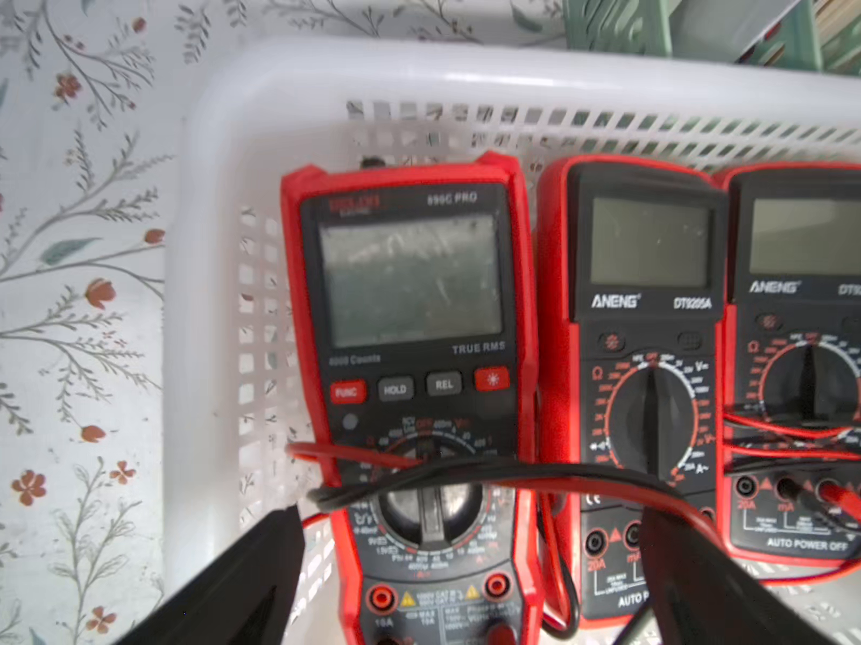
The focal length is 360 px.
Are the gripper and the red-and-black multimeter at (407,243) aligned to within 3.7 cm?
no
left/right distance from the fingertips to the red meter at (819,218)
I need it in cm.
right 16.9 cm
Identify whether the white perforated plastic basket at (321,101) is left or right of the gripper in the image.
left
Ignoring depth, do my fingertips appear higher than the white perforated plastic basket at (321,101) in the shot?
no
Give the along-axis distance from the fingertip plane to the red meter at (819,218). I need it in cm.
11.3 cm
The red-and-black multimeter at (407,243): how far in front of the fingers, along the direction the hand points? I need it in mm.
51 mm
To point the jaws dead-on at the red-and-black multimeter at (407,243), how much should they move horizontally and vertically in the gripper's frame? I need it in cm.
left 1.9 cm / up 5.7 cm
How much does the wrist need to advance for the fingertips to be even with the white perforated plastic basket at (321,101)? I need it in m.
0.097 m
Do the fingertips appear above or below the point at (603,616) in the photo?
above
